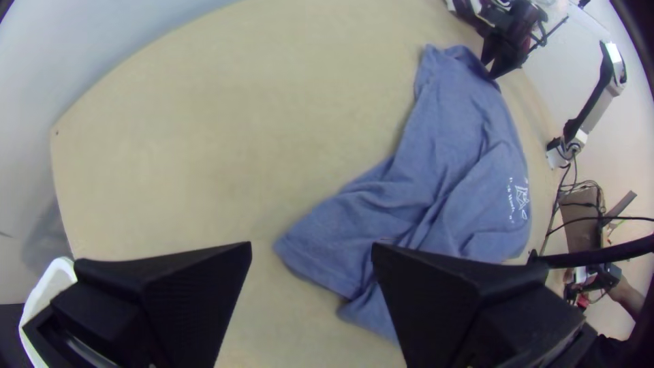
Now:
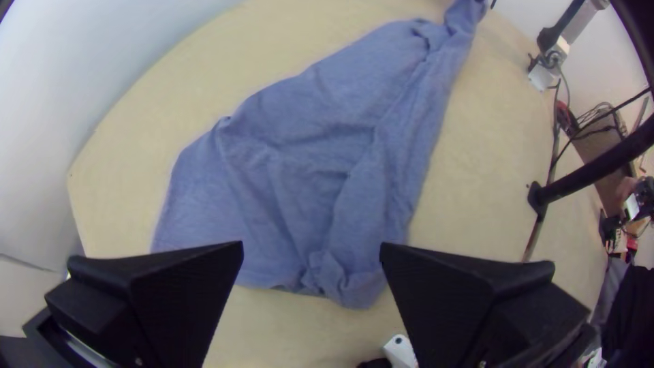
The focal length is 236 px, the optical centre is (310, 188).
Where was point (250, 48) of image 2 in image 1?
[333, 46]
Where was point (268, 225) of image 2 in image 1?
[350, 268]
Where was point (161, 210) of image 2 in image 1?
[208, 229]
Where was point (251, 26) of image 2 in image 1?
[331, 18]
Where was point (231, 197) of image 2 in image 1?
[312, 231]
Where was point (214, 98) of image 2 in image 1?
[290, 95]
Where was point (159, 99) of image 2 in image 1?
[207, 68]
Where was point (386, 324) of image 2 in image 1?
hidden
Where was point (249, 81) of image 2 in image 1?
[335, 90]
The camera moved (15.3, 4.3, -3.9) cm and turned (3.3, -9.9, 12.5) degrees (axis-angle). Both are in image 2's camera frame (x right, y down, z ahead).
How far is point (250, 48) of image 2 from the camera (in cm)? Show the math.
In image 1: (333, 46)
Lens distortion: too large to triangulate
Estimated depth: about 36.3 cm
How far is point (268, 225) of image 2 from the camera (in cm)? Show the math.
In image 1: (350, 268)
Lens distortion: small
Corrected for the turn = (350, 268) rotated by (-3.3, 9.9, -12.5) degrees = (414, 272)
Shift in x = 414 - 268 = 146 px
Pixels from centre = 414 - 310 = 104 px
Depth = (focal length * move right - pixels from centre * move ahead) / shift = (236 * 15.3 - 104 * (-3.9)) / 146 = (3610.8 - (-405.6)) / 146 = 4016.4 / 146 = 27.5 cm
